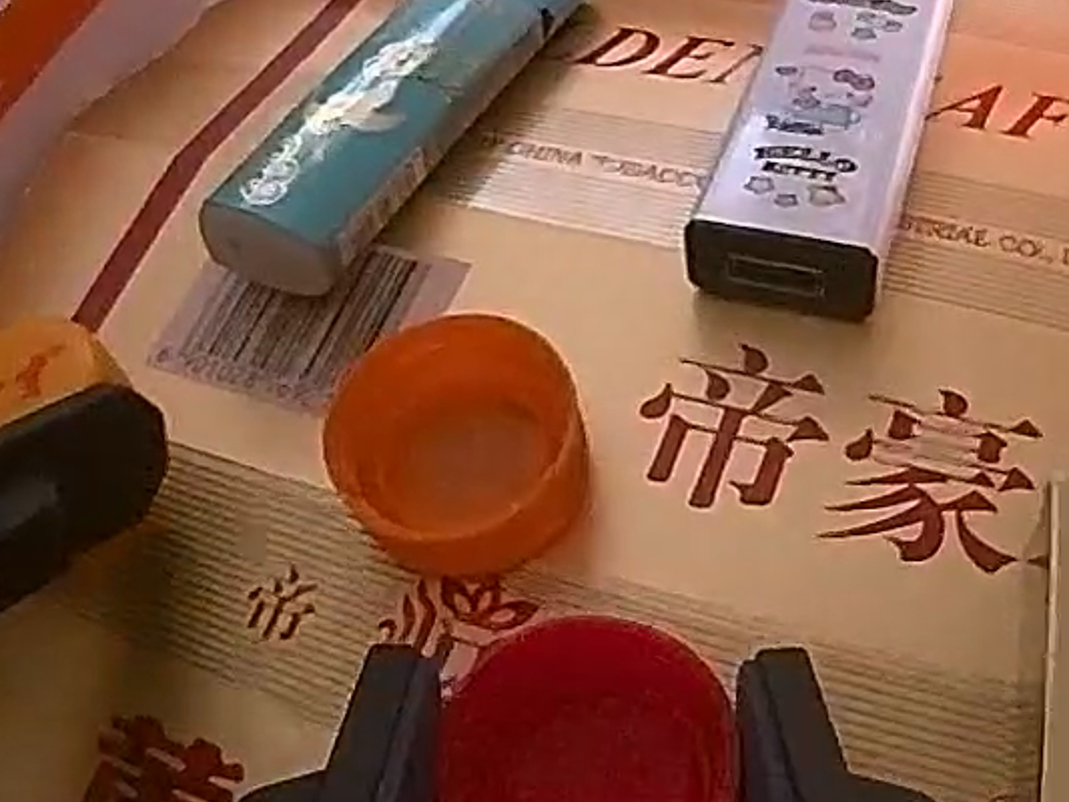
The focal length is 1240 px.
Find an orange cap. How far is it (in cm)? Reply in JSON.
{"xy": [458, 432], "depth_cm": 14.8}
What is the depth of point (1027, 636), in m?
0.13
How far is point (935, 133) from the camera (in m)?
0.18
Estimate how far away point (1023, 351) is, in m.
0.15
